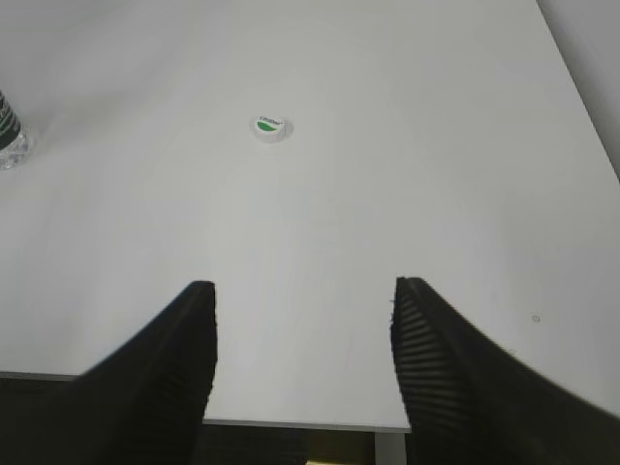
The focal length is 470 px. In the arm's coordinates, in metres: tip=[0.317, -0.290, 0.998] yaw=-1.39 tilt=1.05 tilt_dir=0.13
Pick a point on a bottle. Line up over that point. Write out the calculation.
Bottle: pixel (15, 142)
Where the gripper would land: (272, 461)
Gap right in the picture ~ -0.240 m
Gap up in the picture ~ 0.262 m
Picture right, in the arm's axes = (cos(yaw), sin(yaw)) = (cos(-1.39), sin(-1.39)) = (0.180, -0.984)
Picture up, in the arm's axes = (-sin(yaw), cos(yaw)) = (0.984, 0.180)
Move = gap right * picture right + gap up * picture up = -0.240 * (0.180, -0.984) + 0.262 * (0.984, 0.180) = (0.215, 0.283) m
Target = tip + move = (0.317, -0.290) + (0.215, 0.283) = (0.532, -0.007) m
Length of the move = sqrt(0.215**2 + 0.283**2) = 0.355 m
Lined up before the move (within 0.02 m)? 0.355 >= 0.02, so no
